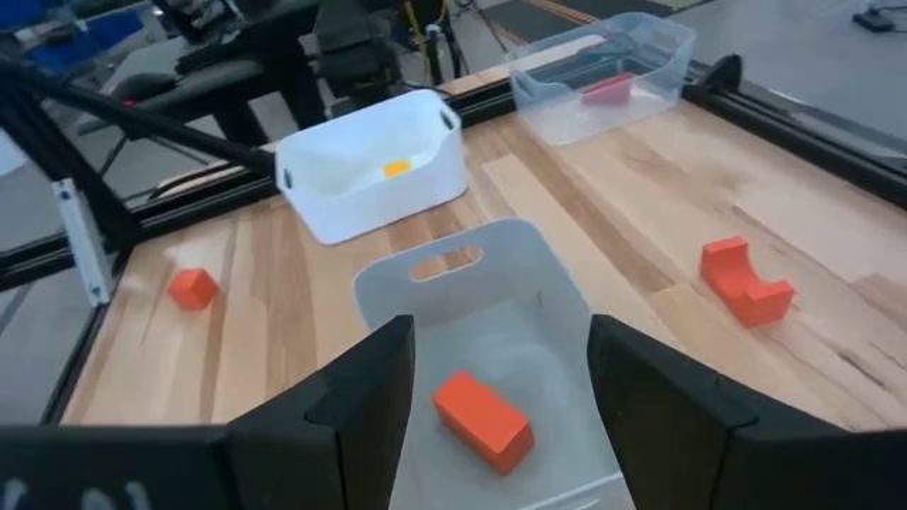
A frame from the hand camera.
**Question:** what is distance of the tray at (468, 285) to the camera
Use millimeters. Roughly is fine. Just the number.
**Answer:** 362

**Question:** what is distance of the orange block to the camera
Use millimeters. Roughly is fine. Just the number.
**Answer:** 278

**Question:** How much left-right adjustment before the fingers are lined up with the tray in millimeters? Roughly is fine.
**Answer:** left by 4

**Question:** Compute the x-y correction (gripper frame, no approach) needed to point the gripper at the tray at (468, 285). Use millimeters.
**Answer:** left by 4 and down by 92

